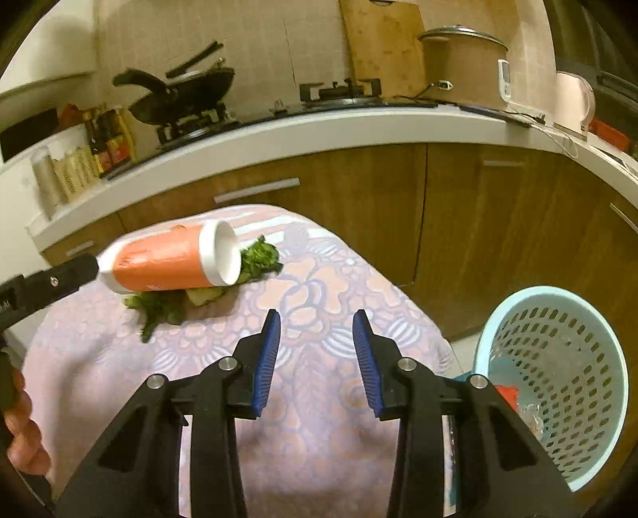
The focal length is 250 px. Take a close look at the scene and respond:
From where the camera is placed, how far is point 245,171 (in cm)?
35.5

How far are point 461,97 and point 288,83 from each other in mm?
582

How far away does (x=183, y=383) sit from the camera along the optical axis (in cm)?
6.8

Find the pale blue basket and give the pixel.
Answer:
[558, 383]

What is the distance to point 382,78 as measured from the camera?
669 millimetres

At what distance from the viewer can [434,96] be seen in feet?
1.597

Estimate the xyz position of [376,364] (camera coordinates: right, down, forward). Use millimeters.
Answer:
(21, 38, 80)

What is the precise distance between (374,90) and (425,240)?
427 millimetres

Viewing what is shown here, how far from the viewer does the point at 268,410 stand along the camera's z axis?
137mm

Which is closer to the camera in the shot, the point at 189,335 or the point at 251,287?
the point at 189,335

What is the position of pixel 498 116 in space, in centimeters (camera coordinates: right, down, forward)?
(34.8, -27.5, 31.6)

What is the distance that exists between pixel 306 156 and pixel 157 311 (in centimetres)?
29.4

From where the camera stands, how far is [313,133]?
1.069 feet

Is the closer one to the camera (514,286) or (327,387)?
(327,387)

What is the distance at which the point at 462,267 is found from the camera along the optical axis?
55.5cm

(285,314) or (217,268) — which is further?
(285,314)

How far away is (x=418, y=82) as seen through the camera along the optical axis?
676 mm
